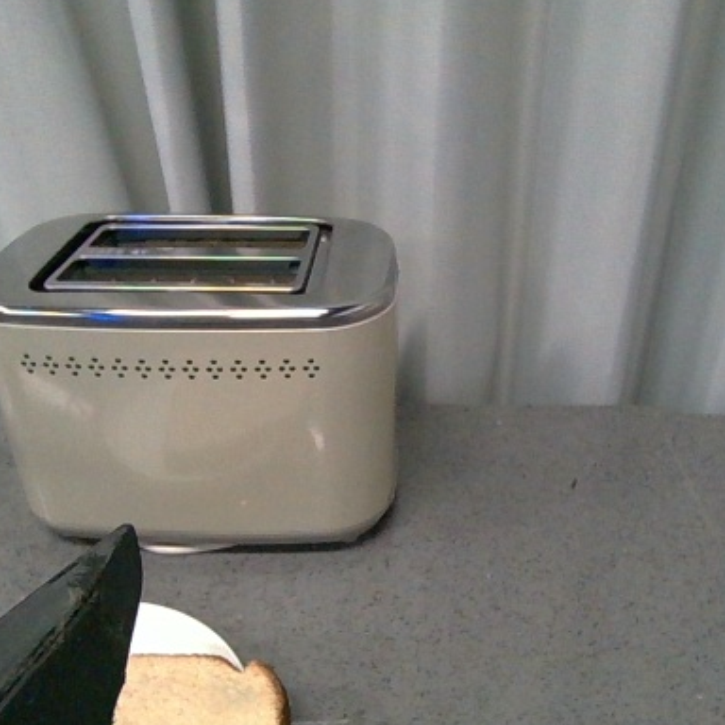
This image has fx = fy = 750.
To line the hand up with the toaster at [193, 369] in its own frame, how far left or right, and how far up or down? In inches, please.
Left: 4.2 inches; down: 5.3 inches.

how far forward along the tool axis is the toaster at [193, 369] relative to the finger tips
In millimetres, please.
285 millimetres.

